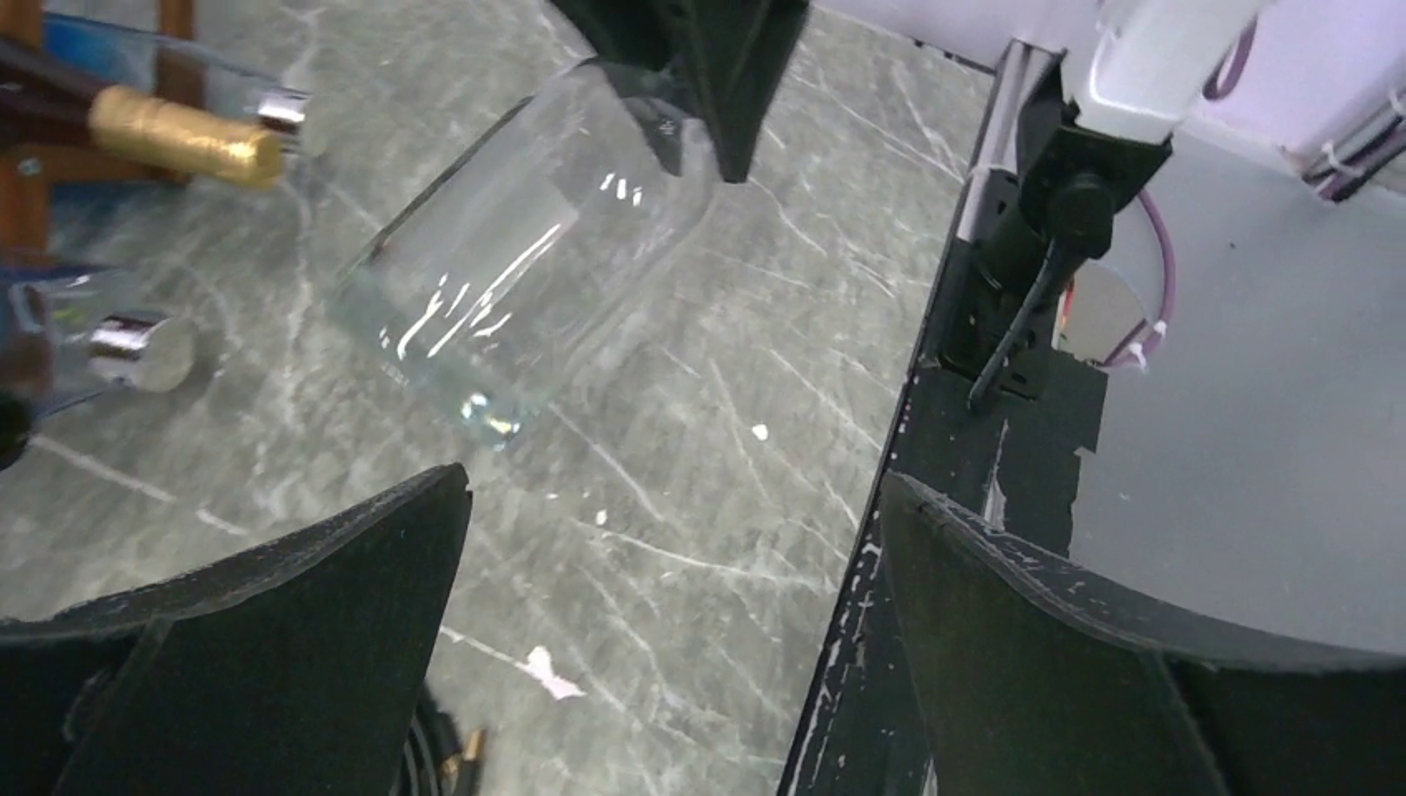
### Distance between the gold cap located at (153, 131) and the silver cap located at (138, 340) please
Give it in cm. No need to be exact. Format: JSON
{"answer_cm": 9}

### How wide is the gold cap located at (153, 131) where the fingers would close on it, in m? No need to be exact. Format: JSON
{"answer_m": 0.03}

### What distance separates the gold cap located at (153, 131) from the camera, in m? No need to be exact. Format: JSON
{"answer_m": 0.30}

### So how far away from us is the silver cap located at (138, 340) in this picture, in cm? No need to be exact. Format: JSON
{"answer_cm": 31}

